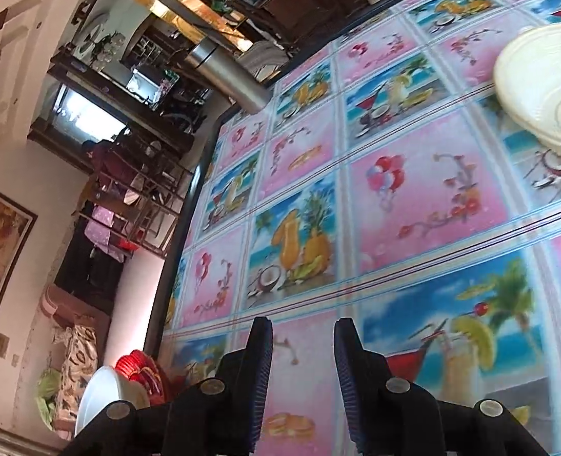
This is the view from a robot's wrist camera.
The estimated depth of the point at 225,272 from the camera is 15.5 inches.
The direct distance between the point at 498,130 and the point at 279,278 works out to 9.7 inches.
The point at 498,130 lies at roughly 8.1 inches from the camera.
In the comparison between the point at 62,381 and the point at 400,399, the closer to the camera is the point at 400,399.
